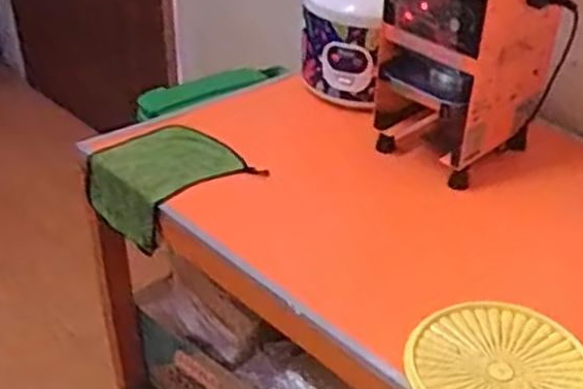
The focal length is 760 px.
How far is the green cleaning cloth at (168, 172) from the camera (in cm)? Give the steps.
Edges: (86, 193), (267, 171)
Actual size ≈ 33.3 cm
Apparent size = sqrt((267 - 86)^2 + (193 - 171)^2) = 182 px
Depth = focal length * actual size / apparent size = 760 * 33.3 / 182 = 139.1 cm
